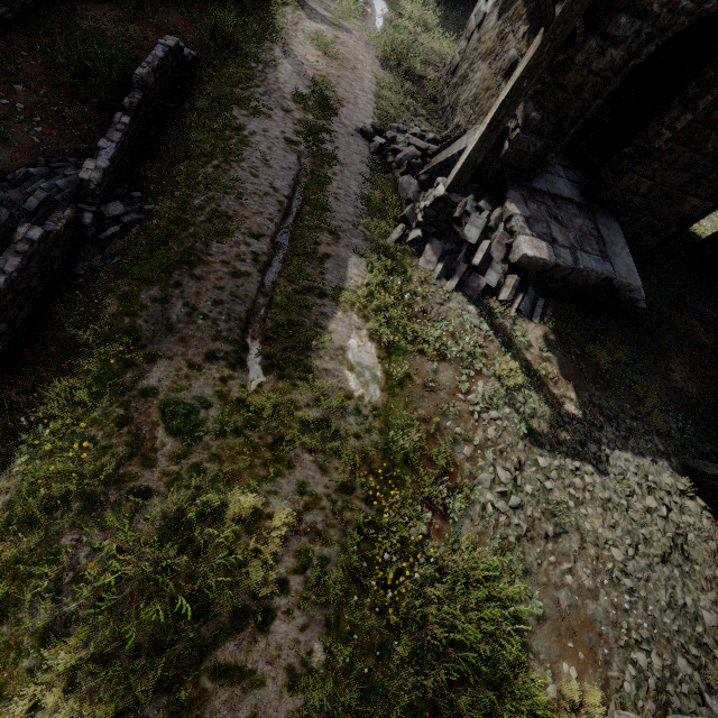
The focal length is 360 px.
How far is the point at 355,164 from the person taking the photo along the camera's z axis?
27.8ft

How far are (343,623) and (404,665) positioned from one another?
2.86ft

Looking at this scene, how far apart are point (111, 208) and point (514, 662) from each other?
842cm

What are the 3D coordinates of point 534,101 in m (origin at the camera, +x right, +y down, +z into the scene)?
(3.57, -5.24, 7.31)

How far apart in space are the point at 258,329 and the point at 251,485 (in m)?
2.34

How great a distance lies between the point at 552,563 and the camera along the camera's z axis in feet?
17.7

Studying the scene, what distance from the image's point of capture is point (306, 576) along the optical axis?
165 inches

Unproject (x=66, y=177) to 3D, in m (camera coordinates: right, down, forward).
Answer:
(-4.46, -2.76, 5.48)

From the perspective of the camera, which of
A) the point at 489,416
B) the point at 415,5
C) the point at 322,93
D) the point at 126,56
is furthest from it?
the point at 415,5

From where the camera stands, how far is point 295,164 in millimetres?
7832

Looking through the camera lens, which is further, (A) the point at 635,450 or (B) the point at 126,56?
(B) the point at 126,56

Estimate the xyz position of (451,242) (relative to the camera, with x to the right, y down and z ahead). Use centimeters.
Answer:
(206, -259, 800)

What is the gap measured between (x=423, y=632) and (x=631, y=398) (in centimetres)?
688

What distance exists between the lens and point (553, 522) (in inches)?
226

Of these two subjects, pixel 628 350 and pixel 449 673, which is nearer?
pixel 449 673

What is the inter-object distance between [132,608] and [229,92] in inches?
388

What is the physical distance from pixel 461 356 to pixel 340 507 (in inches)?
145

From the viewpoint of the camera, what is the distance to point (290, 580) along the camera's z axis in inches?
162

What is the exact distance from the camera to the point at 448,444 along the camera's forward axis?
5809 millimetres

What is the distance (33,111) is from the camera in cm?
626

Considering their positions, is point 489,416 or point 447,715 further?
point 489,416

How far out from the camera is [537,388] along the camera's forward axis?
23.3ft

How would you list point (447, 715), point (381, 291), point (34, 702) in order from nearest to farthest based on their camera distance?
1. point (34, 702)
2. point (447, 715)
3. point (381, 291)
